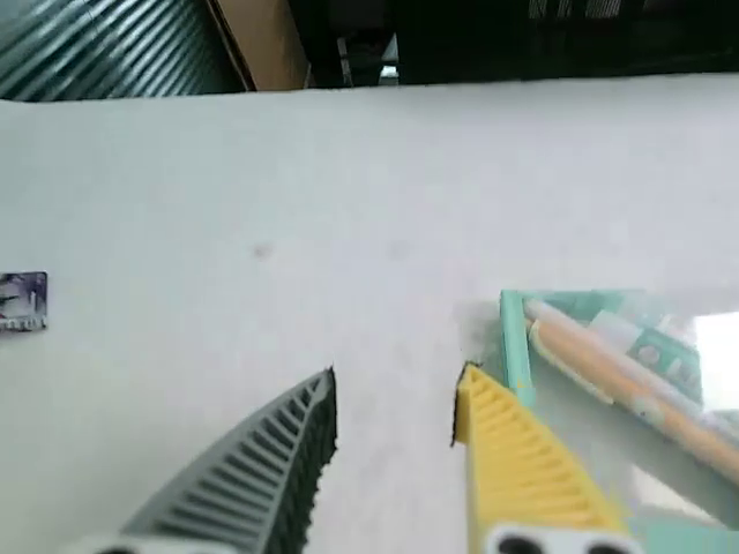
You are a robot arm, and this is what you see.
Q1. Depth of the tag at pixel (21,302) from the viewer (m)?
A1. The camera is 0.321 m from the tag at pixel (21,302).

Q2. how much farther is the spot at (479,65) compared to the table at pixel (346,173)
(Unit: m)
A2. 0.236 m, approximately.

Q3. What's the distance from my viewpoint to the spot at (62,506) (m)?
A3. Somewhere near 0.239 m.

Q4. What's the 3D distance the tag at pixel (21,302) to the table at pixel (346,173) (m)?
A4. It's about 0.229 m.

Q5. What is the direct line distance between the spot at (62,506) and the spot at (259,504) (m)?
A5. Somewhere around 0.206 m.

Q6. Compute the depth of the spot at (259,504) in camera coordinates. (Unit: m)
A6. Depth: 0.088 m.

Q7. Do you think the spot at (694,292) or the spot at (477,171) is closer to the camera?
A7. The spot at (694,292).

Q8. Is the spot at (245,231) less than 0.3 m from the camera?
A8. nope

